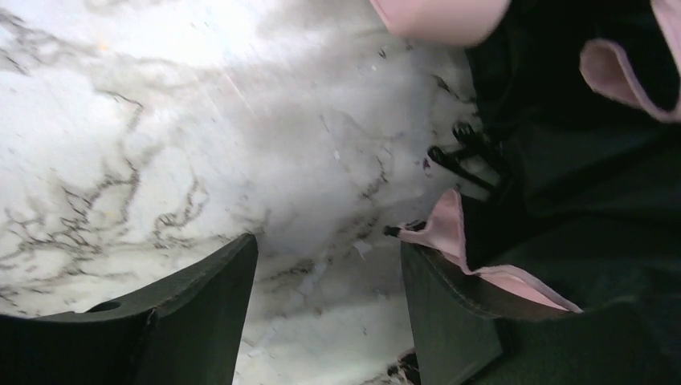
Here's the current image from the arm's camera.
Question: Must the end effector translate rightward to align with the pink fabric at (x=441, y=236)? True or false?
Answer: True.

